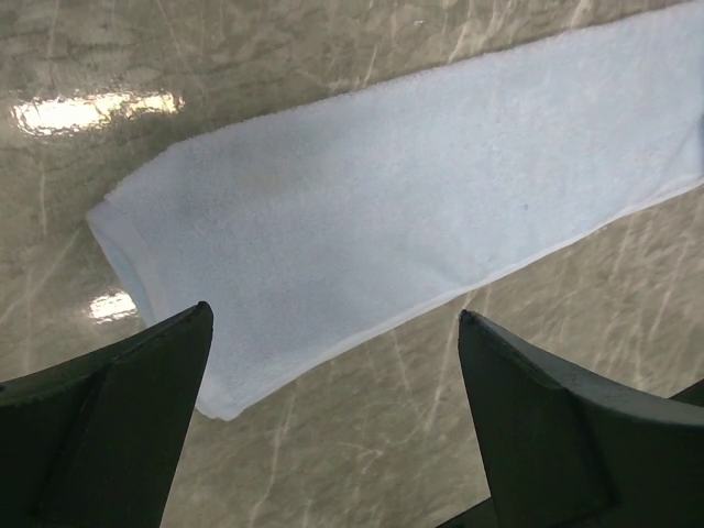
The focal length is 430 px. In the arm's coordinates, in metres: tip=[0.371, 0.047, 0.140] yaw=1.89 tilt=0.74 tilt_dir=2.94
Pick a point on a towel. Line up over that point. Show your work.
Towel: pixel (326, 220)
Spot straight below the gripper: (255, 247)
Gap right in the picture ~ 0.046 m
Gap up in the picture ~ 0.014 m
Picture right, in the arm's axes = (cos(yaw), sin(yaw)) = (cos(1.89), sin(1.89)) = (-0.314, 0.949)
Picture up, in the arm's axes = (-sin(yaw), cos(yaw)) = (-0.949, -0.314)
Move = gap right * picture right + gap up * picture up = 0.046 * (-0.314, 0.949) + 0.014 * (-0.949, -0.314) = (-0.028, 0.039) m
Target = tip + move = (0.371, 0.047) + (-0.028, 0.039) = (0.343, 0.086) m
Distance to move = sqrt((-0.028)**2 + 0.039**2) = 0.048 m
Lined up before moving (within 0.02 m)? 0.048 >= 0.02, so no
